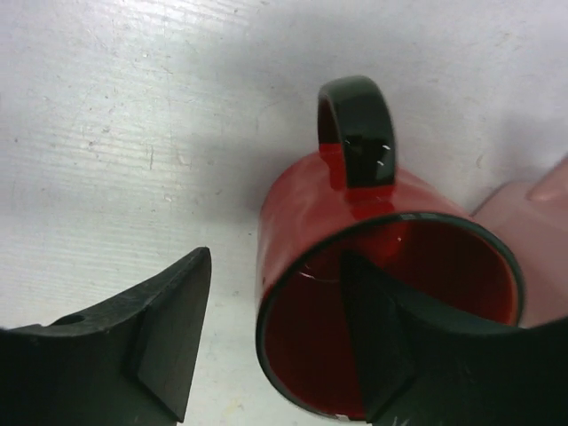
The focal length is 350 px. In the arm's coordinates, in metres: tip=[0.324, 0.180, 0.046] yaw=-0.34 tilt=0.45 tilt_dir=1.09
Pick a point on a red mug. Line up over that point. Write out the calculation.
Red mug: pixel (311, 204)
Going straight down, the gripper lands at: (275, 255)
Error right in the image: about 0.010 m
Error up in the image: about 0.033 m
Image right, in the arm's axes = (cos(yaw), sin(yaw)) = (cos(-0.34), sin(-0.34)) = (0.943, -0.333)
Image up, in the arm's axes = (-sin(yaw), cos(yaw)) = (0.333, 0.943)
Move = error right * image right + error up * image up = 0.010 * (0.943, -0.333) + 0.033 * (0.333, 0.943) = (0.020, 0.028) m
Goal = tip + move = (0.324, 0.180) + (0.020, 0.028) = (0.344, 0.208) m
Distance to move = sqrt(0.020^2 + 0.028^2) = 0.034 m
Lined up to begin with (within 0.02 m)? 0.034 >= 0.02, so no
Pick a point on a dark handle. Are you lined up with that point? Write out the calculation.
Dark handle: pixel (357, 129)
Going straight down, the gripper lands at: (275, 255)
Error right in the image: about 0.019 m
Error up in the image: about 0.061 m
Image right, in the arm's axes = (cos(yaw), sin(yaw)) = (cos(-0.34), sin(-0.34)) = (0.943, -0.333)
Image up, in the arm's axes = (-sin(yaw), cos(yaw)) = (0.333, 0.943)
Move = error right * image right + error up * image up = 0.019 * (0.943, -0.333) + 0.061 * (0.333, 0.943) = (0.038, 0.051) m
Goal = tip + move = (0.324, 0.180) + (0.038, 0.051) = (0.362, 0.231) m
Distance to move = sqrt(0.038^2 + 0.051^2) = 0.064 m
Lined up (within 0.02 m)? 0.064 >= 0.02, so no
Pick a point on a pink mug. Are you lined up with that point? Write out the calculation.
Pink mug: pixel (541, 213)
Going straight down, the gripper lands at: (275, 255)
Error right in the image: about 0.117 m
Error up in the image: about 0.016 m
Image right, in the arm's axes = (cos(yaw), sin(yaw)) = (cos(-0.34), sin(-0.34)) = (0.943, -0.333)
Image up, in the arm's axes = (-sin(yaw), cos(yaw)) = (0.333, 0.943)
Move = error right * image right + error up * image up = 0.117 * (0.943, -0.333) + 0.016 * (0.333, 0.943) = (0.116, -0.024) m
Goal = tip + move = (0.324, 0.180) + (0.116, -0.024) = (0.440, 0.156) m
Distance to move = sqrt(0.116^2 + (-0.024)^2) = 0.118 m
Lined up (within 0.02 m)? 0.118 >= 0.02, so no
